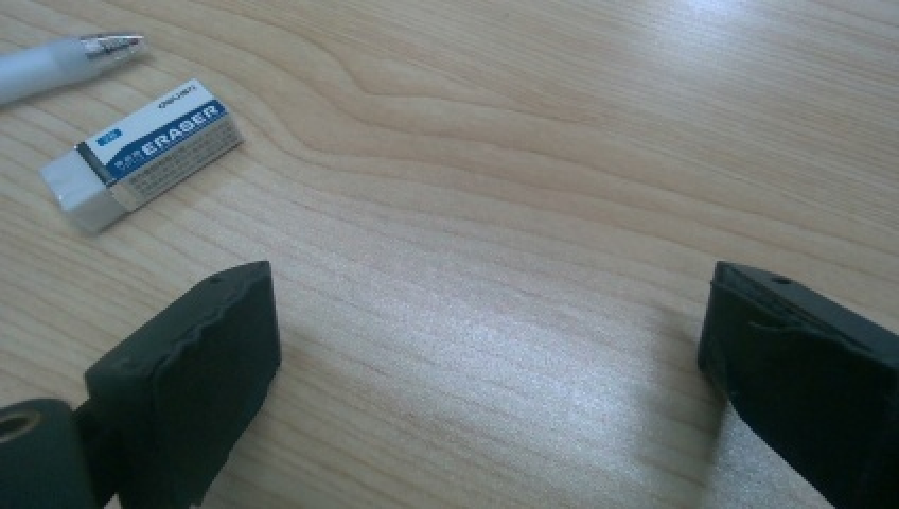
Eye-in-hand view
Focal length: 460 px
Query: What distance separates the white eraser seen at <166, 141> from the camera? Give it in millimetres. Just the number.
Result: 113
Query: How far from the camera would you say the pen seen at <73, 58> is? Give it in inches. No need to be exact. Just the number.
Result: 5
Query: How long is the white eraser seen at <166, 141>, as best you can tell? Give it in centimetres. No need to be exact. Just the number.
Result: 4
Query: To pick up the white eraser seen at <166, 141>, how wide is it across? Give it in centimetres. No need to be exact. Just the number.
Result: 2
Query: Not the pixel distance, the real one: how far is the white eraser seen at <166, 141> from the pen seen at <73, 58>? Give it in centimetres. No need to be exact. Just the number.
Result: 5
